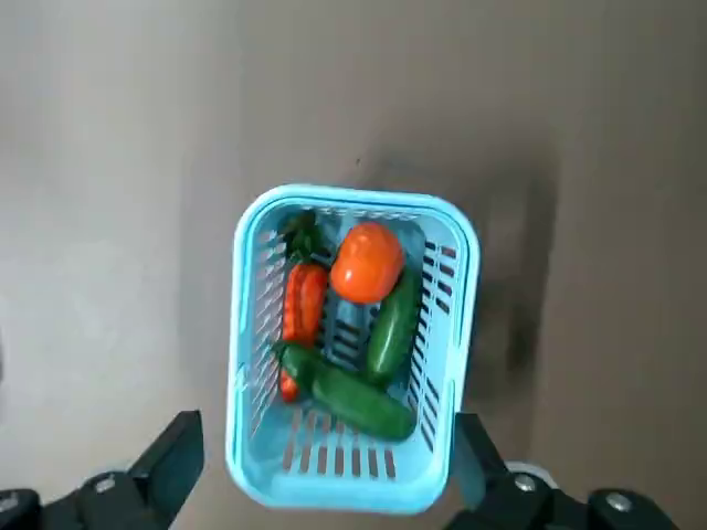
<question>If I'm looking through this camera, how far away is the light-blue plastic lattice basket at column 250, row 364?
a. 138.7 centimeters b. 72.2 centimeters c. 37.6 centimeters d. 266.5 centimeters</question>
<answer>c.</answer>
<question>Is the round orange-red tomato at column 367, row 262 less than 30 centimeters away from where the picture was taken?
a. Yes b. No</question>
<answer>b.</answer>
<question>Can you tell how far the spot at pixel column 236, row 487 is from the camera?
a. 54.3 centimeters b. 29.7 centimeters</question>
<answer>a.</answer>
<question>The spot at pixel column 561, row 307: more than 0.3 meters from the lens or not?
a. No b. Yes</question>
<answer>b.</answer>
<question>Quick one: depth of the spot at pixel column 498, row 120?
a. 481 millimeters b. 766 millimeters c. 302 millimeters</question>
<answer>a.</answer>
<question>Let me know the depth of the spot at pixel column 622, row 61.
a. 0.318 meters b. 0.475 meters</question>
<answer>b.</answer>
